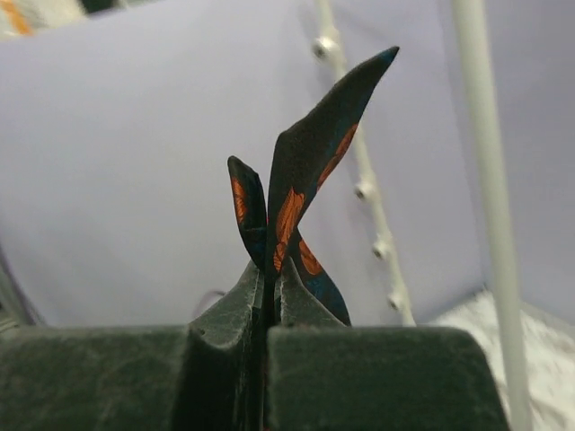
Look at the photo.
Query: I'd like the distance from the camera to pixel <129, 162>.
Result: about 0.670 m
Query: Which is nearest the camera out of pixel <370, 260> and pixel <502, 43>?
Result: pixel <502, 43>
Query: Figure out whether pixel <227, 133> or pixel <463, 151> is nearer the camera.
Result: pixel <227, 133>
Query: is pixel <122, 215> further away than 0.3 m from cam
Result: yep
